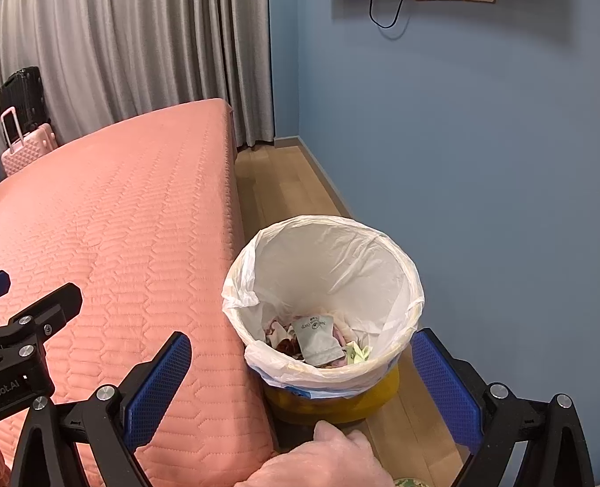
Q1. Between the spot at (181, 252) and the spot at (180, 206), which is further from where the shot was taken? Tell me briefly.
A1. The spot at (180, 206) is further away.

Q2. Please report the distance between the lens and the spot at (268, 456). Tell me briefly.
A2. Its depth is about 23.5 centimetres.

Q3. Depth to the spot at (250, 218), please. Tell me briefly.
A3. Looks like 129.2 centimetres.

Q4. Camera distance of the spot at (303, 151)? Tell me briefly.
A4. 177.6 centimetres, roughly.

Q5. Is the spot at (258, 69) or is the spot at (421, 305) the farther one from the camera? Tell me briefly.
A5. It would be the spot at (258, 69).

